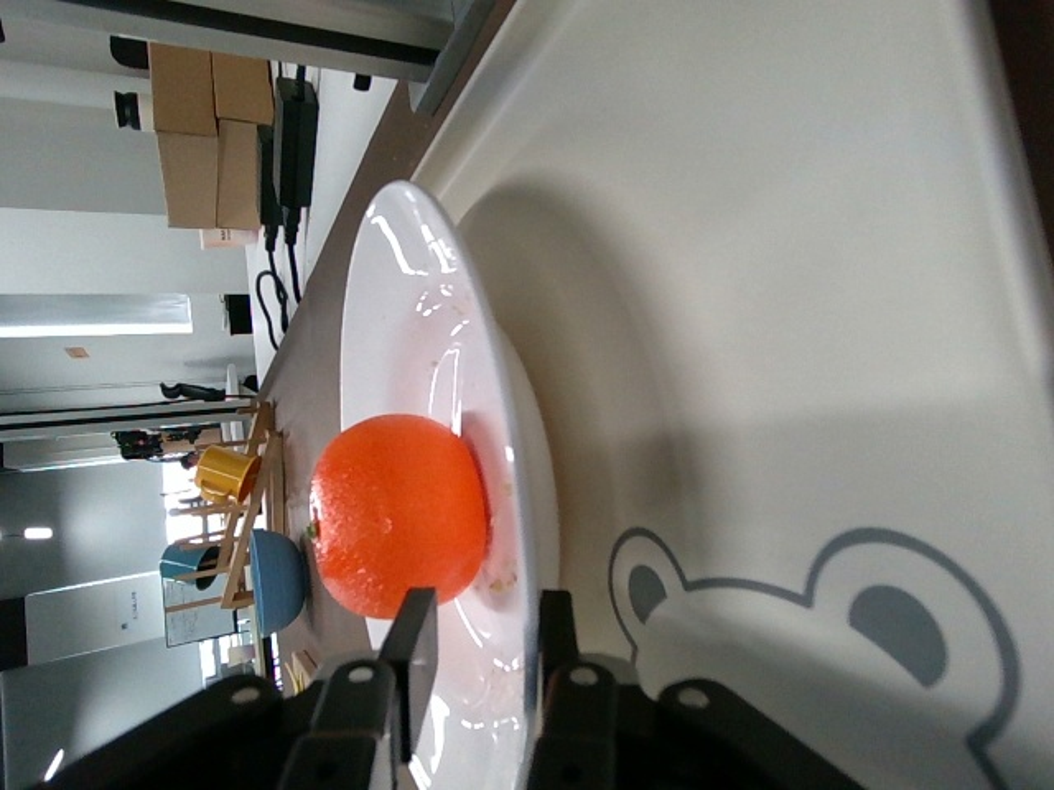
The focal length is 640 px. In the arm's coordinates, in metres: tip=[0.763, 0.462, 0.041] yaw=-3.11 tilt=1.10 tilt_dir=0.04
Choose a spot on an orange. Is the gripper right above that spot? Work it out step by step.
Orange: at (397, 489)
Going straight down, the gripper lands at: (620, 595)
Gap right in the image ≈ -0.064 m
Gap up in the image ≈ 0.022 m
Image right, in the arm's axes = (cos(yaw), sin(yaw)) = (cos(-3.11), sin(-3.11)) = (-1.000, -0.032)
Image up, in the arm's axes = (-sin(yaw), cos(yaw)) = (0.032, -1.000)
Move = gap right * image right + gap up * image up = -0.064 * (-1.000, -0.032) + 0.022 * (0.032, -1.000) = (0.065, -0.020) m
Target = tip + move = (0.763, 0.462) + (0.065, -0.020) = (0.828, 0.442) m
Length of the move = sqrt(0.065^2 + (-0.020)^2) = 0.068 m
Lined up (within 0.02 m)? 0.068 >= 0.02, so no
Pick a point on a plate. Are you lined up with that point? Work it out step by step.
Plate: at (425, 353)
Going straight down, the gripper lands at: (620, 595)
Gap right in the image ≈ -0.119 m
Gap up in the image ≈ 0.065 m
Image right, in the arm's axes = (cos(yaw), sin(yaw)) = (cos(-3.11), sin(-3.11)) = (-1.000, -0.032)
Image up, in the arm's axes = (-sin(yaw), cos(yaw)) = (0.032, -1.000)
Move = gap right * image right + gap up * image up = -0.119 * (-1.000, -0.032) + 0.065 * (0.032, -1.000) = (0.121, -0.061) m
Target = tip + move = (0.763, 0.462) + (0.121, -0.061) = (0.884, 0.401) m
Length of the move = sqrt(0.121^2 + (-0.061)^2) = 0.136 m
Lined up (within 0.02 m)? 0.136 >= 0.02, so no
